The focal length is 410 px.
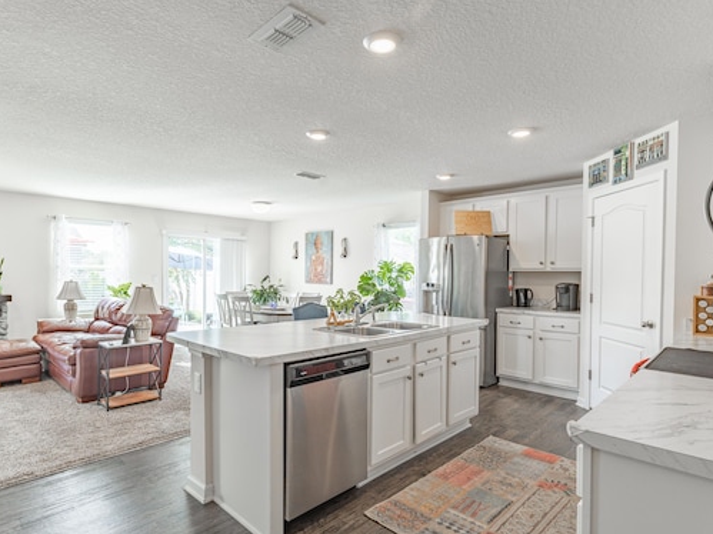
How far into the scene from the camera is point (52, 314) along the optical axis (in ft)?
20.2

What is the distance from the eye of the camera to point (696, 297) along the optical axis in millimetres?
2734

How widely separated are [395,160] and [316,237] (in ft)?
13.0

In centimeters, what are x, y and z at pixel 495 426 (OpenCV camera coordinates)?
(120, 138, 355)

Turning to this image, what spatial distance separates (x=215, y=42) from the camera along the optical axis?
2.04 meters

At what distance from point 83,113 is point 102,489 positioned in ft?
8.21

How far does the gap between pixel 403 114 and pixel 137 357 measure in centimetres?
357

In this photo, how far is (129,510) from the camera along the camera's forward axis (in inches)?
86.8

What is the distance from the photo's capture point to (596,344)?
3929 mm

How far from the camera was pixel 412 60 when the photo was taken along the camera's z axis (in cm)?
223

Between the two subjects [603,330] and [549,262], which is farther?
[549,262]

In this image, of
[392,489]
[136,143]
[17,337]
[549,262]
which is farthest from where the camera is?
[17,337]

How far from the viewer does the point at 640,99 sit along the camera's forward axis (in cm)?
270

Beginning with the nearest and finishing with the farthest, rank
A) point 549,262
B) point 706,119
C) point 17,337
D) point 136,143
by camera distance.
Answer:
point 706,119, point 136,143, point 549,262, point 17,337

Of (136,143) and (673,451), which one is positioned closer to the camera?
(673,451)

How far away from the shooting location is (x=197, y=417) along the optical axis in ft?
7.85

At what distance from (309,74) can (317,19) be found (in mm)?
530

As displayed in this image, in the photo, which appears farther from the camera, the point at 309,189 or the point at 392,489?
the point at 309,189

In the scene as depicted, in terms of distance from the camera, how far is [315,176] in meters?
4.83

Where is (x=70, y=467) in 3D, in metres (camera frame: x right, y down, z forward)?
(-1.89, 1.33, 2.67)

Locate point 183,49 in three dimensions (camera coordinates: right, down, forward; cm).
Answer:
(-87, -110, 211)

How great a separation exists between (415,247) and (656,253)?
3.55 m

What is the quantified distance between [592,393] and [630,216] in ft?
5.53
